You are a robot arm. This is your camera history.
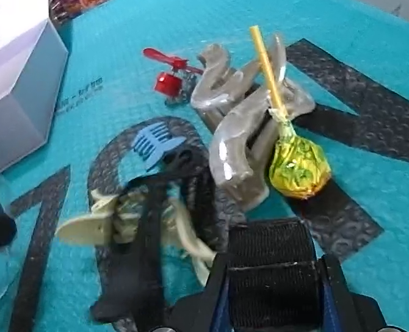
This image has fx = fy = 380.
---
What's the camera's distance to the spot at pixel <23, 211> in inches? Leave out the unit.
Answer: 10.1
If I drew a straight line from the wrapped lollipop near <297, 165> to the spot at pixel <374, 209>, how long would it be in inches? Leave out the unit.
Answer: 1.5
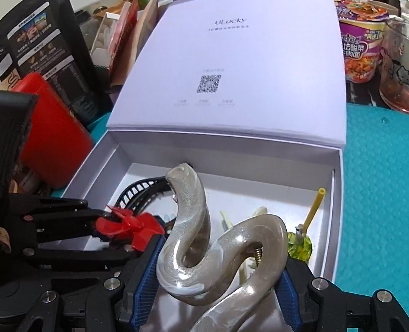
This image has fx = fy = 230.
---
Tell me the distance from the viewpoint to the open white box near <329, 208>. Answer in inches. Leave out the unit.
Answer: 5.4
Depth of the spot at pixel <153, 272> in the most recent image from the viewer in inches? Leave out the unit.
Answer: 3.6
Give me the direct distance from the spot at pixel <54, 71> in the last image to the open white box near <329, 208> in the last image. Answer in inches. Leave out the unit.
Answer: 14.7
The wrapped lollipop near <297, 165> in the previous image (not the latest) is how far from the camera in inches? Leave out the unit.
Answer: 6.1
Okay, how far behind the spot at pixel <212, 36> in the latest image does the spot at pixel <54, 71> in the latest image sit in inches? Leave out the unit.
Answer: 2.2
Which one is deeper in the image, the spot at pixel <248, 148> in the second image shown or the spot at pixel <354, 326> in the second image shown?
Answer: spot at pixel <248, 148> in the second image shown
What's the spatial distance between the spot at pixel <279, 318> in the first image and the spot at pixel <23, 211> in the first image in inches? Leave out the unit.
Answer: 8.7
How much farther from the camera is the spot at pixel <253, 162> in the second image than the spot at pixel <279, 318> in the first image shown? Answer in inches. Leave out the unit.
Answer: 3.0
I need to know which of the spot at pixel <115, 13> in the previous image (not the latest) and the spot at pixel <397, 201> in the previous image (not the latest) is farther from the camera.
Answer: spot at pixel <115, 13> in the previous image (not the latest)
